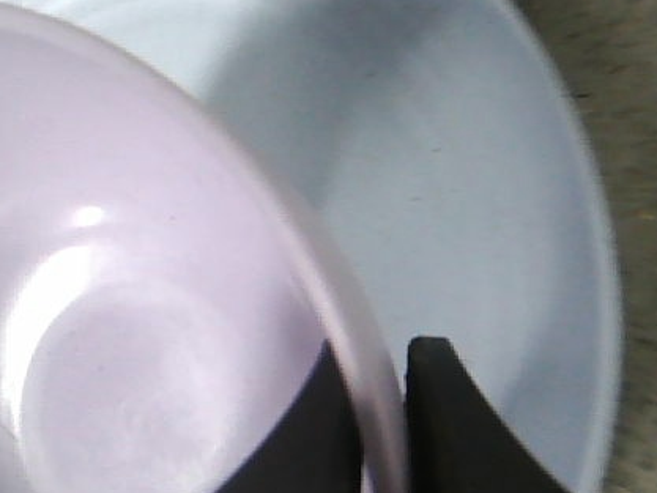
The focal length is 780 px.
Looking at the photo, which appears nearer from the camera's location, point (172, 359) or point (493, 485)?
point (493, 485)

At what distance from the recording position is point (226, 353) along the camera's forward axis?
151mm

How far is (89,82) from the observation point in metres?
0.13

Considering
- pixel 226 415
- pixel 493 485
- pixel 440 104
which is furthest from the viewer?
pixel 440 104

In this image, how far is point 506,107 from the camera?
169 millimetres

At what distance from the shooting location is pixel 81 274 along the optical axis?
16.1 centimetres

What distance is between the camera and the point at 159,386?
15.7 cm

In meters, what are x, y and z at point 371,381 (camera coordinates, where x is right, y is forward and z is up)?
(0.006, 0.101, -0.017)

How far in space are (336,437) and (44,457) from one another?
0.329ft

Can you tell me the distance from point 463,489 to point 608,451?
11.2 cm

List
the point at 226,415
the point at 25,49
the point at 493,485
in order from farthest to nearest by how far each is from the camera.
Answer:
the point at 226,415 > the point at 25,49 > the point at 493,485

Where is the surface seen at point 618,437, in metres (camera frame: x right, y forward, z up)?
(0.065, 0.175, -0.043)

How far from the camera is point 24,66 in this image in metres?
0.12

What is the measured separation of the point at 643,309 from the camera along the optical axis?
0.578 ft

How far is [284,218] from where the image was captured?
0.332 ft

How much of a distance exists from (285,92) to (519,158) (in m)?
0.07

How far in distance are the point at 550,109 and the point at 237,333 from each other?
0.255 feet

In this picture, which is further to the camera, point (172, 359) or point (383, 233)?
point (383, 233)

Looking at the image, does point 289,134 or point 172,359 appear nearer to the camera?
point 172,359

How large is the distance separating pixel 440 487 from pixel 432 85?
0.402ft

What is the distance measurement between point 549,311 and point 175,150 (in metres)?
0.08

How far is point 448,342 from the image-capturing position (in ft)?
0.38

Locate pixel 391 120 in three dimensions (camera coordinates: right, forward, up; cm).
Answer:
(1.6, 19.0, 3.1)
